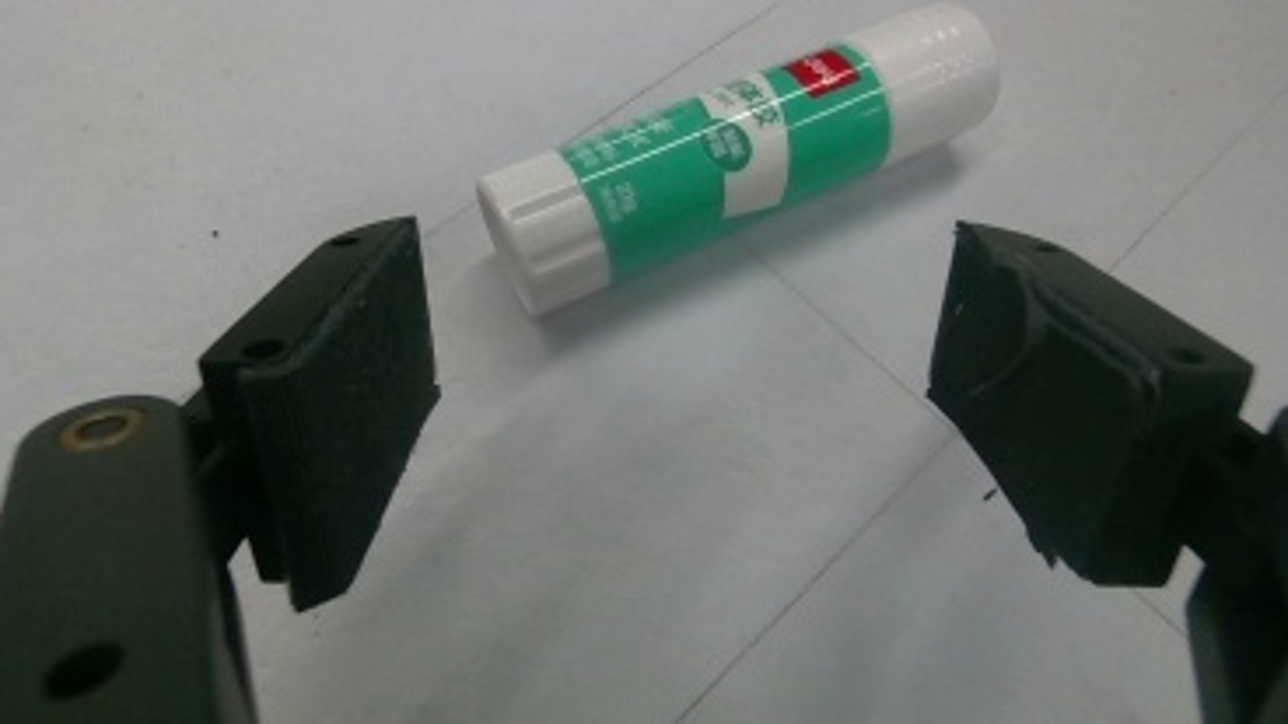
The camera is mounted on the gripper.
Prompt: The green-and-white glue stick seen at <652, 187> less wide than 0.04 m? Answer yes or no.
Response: Yes

